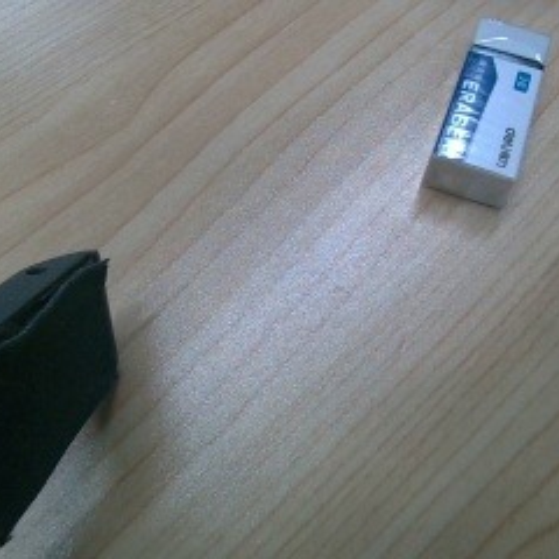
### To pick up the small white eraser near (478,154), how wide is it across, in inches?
I'd estimate 0.7in.

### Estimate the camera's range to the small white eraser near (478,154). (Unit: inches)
4.0in.

